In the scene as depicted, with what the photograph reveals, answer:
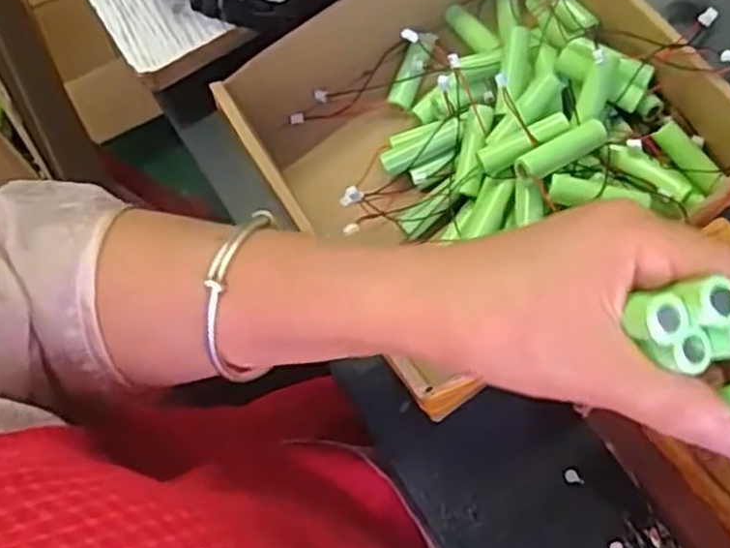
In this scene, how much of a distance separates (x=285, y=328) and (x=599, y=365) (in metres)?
0.109

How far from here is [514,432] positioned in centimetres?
37.8

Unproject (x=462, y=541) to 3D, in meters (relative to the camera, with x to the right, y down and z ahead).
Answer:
(0.047, 0.123, 0.368)

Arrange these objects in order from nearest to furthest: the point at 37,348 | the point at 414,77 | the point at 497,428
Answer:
the point at 37,348 < the point at 497,428 < the point at 414,77

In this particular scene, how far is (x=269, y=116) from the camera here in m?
0.435

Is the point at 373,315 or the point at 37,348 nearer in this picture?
the point at 373,315

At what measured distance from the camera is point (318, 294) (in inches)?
10.27

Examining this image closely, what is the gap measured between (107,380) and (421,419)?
0.483 feet

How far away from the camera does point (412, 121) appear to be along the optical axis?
432mm

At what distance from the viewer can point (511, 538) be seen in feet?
1.196

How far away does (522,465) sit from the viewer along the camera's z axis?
373mm

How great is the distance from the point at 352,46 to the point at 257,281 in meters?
0.204

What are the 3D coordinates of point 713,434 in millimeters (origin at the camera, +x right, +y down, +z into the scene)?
(106, 49, 227)

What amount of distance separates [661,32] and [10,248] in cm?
31.0

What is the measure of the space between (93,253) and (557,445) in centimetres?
22.4

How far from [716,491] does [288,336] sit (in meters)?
0.162

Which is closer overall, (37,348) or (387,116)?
(37,348)

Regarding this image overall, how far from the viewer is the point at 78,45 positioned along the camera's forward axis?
5.198 ft

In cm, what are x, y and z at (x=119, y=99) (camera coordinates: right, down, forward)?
(-38.3, -28.0, 126.0)

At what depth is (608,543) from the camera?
35.5 cm

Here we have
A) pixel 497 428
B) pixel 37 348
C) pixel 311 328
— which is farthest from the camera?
pixel 497 428

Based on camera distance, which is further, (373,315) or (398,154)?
(398,154)

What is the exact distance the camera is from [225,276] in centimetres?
28.0
